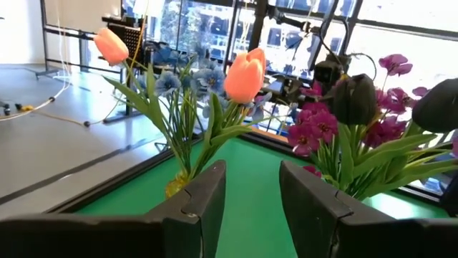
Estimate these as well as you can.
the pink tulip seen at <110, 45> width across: 3.1 cm
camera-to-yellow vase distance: 37.5 cm
